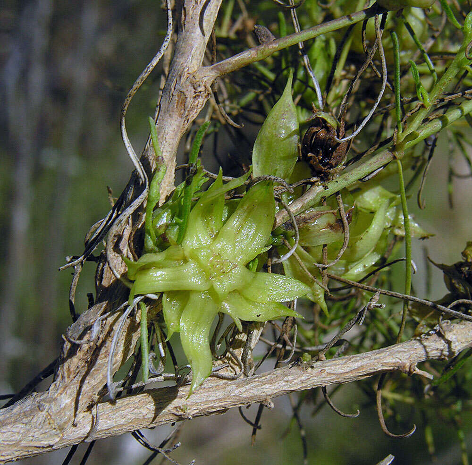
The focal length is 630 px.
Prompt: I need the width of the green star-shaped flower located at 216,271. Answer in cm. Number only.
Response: 2.4

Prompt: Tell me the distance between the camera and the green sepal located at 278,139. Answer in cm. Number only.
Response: 8.9

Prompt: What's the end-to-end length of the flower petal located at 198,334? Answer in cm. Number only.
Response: 1.3

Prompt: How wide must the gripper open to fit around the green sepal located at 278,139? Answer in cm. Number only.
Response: 0.6

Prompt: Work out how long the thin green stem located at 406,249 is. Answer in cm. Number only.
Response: 2.6

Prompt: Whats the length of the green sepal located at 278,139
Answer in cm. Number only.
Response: 1.5

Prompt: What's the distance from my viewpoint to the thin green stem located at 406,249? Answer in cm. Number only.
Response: 8.9

